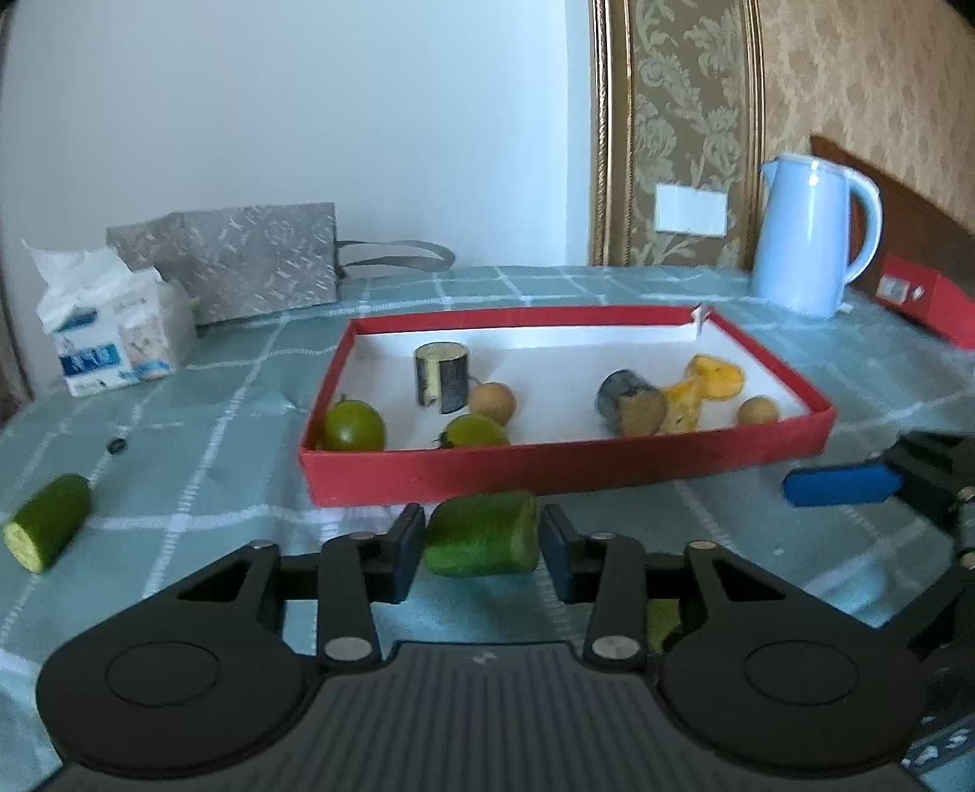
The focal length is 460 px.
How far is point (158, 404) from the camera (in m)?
0.301
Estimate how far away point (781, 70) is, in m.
0.676
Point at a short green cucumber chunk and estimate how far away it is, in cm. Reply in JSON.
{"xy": [484, 533], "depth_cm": 14.1}
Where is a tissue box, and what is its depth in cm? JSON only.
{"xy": [109, 340], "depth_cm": 30.7}
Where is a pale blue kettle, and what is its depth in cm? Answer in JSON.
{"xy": [803, 234], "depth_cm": 50.4}
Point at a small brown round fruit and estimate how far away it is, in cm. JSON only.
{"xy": [493, 402], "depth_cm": 26.3}
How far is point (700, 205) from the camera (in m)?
0.754
